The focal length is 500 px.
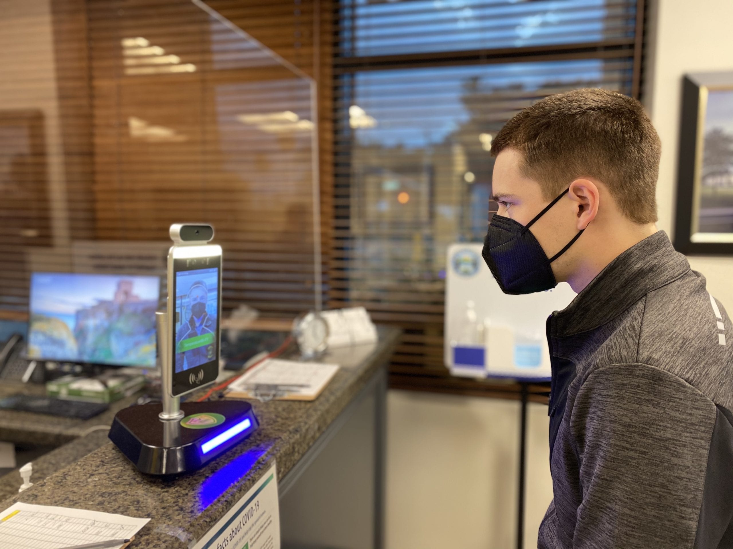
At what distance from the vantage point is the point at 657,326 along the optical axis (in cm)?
73

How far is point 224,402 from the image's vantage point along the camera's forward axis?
1.11m

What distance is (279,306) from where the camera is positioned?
2.42 meters

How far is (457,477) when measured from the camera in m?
2.52

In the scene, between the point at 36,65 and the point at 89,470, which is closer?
the point at 89,470

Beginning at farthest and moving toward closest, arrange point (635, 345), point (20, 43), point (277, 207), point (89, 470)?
point (277, 207), point (20, 43), point (89, 470), point (635, 345)

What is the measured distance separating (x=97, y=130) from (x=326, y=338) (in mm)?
1063

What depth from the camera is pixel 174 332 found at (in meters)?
0.90

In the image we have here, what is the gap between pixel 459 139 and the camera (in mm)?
2449

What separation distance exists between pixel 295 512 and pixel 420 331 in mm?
1276

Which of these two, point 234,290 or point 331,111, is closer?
point 234,290

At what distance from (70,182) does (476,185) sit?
1709mm

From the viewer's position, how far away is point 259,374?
1.52 m

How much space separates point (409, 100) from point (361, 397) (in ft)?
4.80

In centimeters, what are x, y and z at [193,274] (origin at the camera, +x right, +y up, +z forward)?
(-32, 0, 94)

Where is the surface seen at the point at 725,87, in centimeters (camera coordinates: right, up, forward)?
(142, 74, 200)

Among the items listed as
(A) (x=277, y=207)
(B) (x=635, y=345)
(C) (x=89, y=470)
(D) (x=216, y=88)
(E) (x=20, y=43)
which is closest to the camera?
(B) (x=635, y=345)

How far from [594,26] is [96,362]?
2522 millimetres

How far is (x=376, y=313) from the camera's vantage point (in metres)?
2.59

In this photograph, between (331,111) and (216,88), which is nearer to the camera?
(216,88)

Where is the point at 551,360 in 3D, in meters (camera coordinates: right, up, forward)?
(0.37, -0.17, 1.00)

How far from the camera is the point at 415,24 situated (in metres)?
2.46

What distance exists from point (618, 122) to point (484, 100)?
5.45 feet
